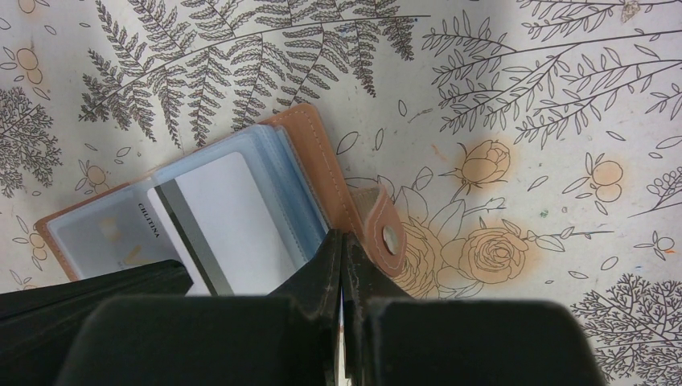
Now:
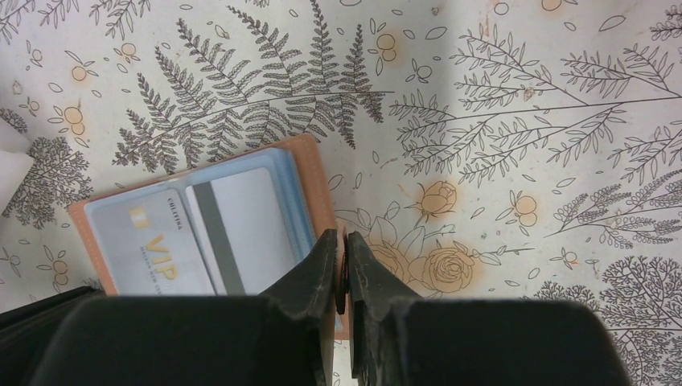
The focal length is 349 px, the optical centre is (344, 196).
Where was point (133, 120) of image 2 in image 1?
[98, 64]
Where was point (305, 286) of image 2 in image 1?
on the gripper
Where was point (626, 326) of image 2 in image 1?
out of view
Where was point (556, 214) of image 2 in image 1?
[650, 186]
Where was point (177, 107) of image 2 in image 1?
[148, 45]
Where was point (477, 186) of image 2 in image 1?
[540, 147]
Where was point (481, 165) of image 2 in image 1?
[548, 118]
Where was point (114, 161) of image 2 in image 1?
[81, 116]
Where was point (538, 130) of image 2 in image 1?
[638, 66]
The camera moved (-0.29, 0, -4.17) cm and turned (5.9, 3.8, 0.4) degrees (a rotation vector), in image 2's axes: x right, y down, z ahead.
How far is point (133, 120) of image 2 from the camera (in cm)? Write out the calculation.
Match in image 1: (98, 64)
Lens distortion: small
With the camera's turn undone = (98, 64) rotated by (-5.9, -3.8, -0.4) degrees = (70, 100)
Shift in x = 70 - 133 = -63 px
Pixels from centre = 70 - 344 = -274 px
Depth = (focal length * move right - pixels from centre * move ahead) / shift = (349 * (-0.29) - (-274) * (-4.17)) / (-63) = (-101.21 - 1142.58) / (-63) = -1243.79 / (-63) = 19.7 cm
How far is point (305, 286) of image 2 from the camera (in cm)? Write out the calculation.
Match in image 1: it moves with the camera, so can't triangulate
Depth: about 8.5 cm
